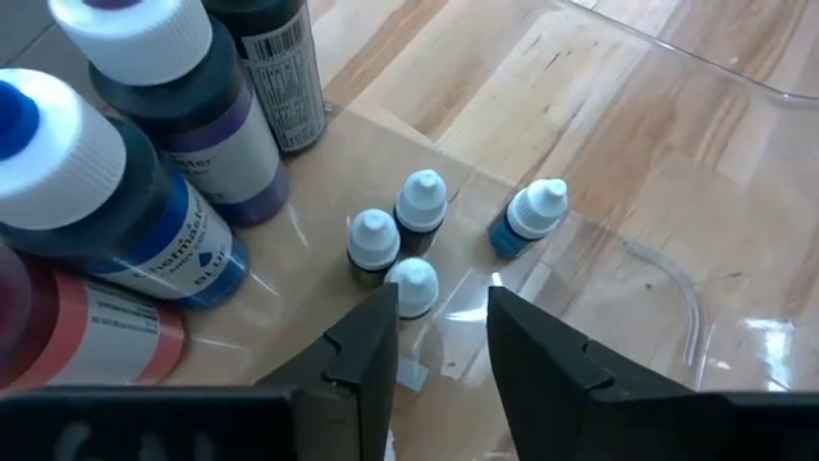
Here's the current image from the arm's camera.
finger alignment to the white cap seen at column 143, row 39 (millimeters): 66 left and 64 up
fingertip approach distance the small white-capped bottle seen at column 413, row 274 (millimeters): 20
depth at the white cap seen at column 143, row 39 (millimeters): 85
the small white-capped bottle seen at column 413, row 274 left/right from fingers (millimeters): 10 left
